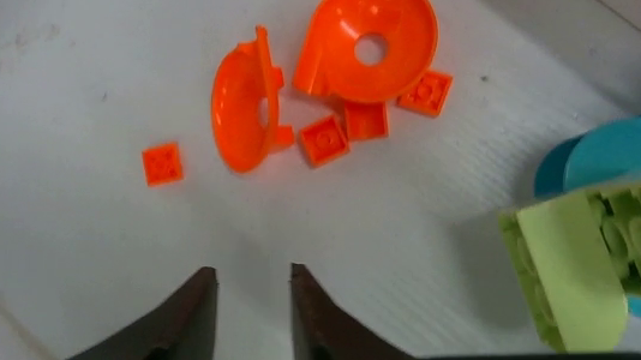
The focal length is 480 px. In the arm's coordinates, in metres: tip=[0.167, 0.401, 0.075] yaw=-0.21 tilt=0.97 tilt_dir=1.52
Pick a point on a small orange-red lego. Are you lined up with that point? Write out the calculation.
Small orange-red lego: at (162, 163)
Spot straight below the gripper: (285, 269)
Offset right in the picture ≈ -0.053 m
Offset up in the picture ≈ 0.046 m
Picture right, in the arm's axes = (cos(yaw), sin(yaw)) = (cos(-0.21), sin(-0.21)) = (0.978, -0.208)
Picture up, in the arm's axes = (-sin(yaw), cos(yaw)) = (0.208, 0.978)
Move = offset right × picture right + offset up × picture up = -0.053 × (0.978, -0.208) + 0.046 × (0.208, 0.978) = (-0.042, 0.056) m
Goal = tip + move = (0.167, 0.401) + (-0.042, 0.056) = (0.125, 0.457) m
Distance to move = √((-0.042)² + 0.056²) = 0.070 m
Lined up (within 0.02 m)? 0.070 ≥ 0.02, so no
